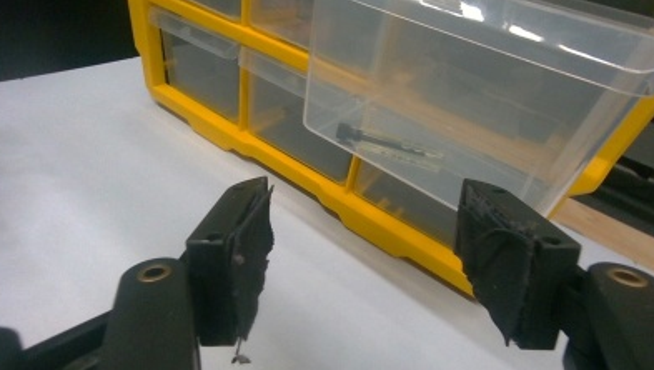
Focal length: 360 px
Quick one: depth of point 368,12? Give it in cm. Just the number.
13.3

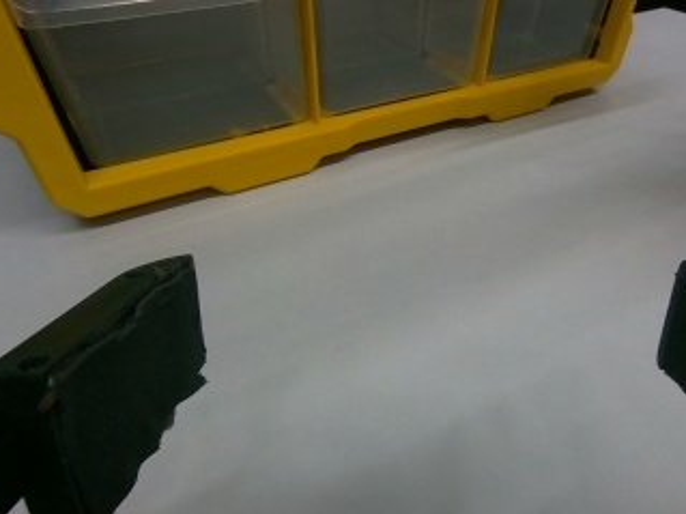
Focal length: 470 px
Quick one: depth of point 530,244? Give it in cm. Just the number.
22.3

